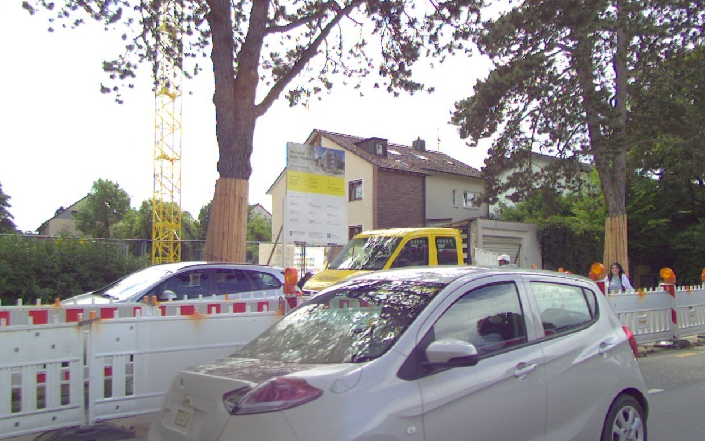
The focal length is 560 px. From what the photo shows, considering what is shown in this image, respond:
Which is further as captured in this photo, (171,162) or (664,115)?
(171,162)

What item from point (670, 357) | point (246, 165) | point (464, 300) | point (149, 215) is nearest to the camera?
point (464, 300)

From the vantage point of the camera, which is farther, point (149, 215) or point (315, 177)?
point (149, 215)

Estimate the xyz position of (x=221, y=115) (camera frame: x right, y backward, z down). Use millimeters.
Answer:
(-2855, -11949, -2194)

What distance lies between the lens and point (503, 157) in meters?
24.5

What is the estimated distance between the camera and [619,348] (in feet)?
13.8

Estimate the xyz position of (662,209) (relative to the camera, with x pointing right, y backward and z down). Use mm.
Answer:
(15711, -30695, -509)

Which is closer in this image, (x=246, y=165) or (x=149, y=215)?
(x=246, y=165)

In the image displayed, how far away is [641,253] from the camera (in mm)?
30683

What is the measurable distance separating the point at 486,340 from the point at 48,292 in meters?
8.41

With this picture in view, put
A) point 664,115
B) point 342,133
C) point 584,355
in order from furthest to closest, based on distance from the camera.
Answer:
point 342,133, point 664,115, point 584,355

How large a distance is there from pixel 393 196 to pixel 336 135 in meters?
6.55

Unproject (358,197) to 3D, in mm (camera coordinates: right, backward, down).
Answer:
(286, -35151, -1362)

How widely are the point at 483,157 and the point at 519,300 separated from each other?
2072cm

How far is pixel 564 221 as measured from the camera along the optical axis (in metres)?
26.5

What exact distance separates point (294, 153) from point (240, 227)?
3.31 metres

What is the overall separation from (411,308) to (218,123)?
28.2ft

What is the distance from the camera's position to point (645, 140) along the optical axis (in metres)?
26.3

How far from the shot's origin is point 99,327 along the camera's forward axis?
16.3 feet

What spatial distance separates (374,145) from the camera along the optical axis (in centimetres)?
3820

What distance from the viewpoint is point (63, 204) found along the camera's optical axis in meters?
70.0

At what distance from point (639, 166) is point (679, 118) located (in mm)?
5838

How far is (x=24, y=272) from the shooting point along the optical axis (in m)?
9.16
